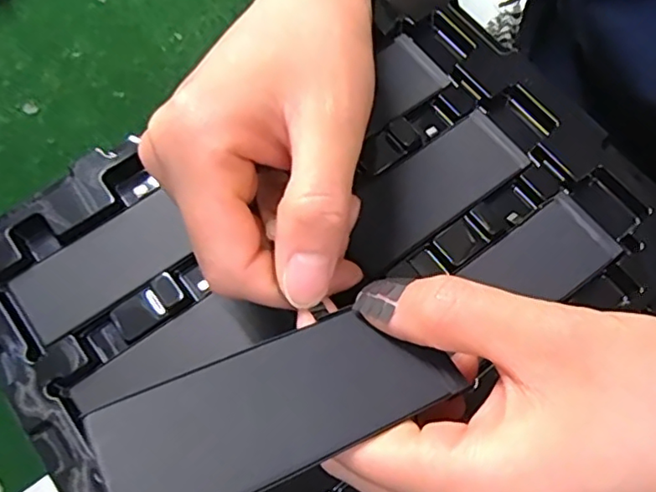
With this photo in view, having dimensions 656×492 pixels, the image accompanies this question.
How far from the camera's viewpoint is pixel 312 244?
17.1 centimetres

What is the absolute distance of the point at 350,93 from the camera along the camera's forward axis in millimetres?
184

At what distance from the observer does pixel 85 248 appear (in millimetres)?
273

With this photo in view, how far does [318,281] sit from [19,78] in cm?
22.9

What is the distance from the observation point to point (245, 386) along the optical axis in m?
0.156

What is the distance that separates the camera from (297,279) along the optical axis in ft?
0.567

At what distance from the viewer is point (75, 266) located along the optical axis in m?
0.274

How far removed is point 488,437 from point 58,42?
30.2 cm

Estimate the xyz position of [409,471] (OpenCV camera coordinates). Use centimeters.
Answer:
(2.0, 5.6, 13.9)

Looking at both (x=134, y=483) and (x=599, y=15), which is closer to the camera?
(x=134, y=483)

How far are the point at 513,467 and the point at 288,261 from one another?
0.274 ft

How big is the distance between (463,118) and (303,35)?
0.396 feet

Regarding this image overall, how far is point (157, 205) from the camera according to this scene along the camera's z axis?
0.279 metres

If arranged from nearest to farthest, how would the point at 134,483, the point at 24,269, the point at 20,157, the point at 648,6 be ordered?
the point at 134,483 → the point at 648,6 → the point at 24,269 → the point at 20,157

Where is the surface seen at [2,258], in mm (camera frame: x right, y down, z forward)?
(-139, 6, 266)

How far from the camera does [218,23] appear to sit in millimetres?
330

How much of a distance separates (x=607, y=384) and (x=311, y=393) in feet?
0.248

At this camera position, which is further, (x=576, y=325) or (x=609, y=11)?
(x=609, y=11)

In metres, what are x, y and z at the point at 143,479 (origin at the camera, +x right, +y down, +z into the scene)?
(-0.043, 0.055, 0.137)

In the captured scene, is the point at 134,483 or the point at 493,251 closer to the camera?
the point at 134,483

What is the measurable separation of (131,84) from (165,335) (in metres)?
0.138

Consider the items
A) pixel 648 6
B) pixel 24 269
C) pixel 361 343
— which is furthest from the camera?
pixel 24 269

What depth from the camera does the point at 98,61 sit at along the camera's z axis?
0.321 metres
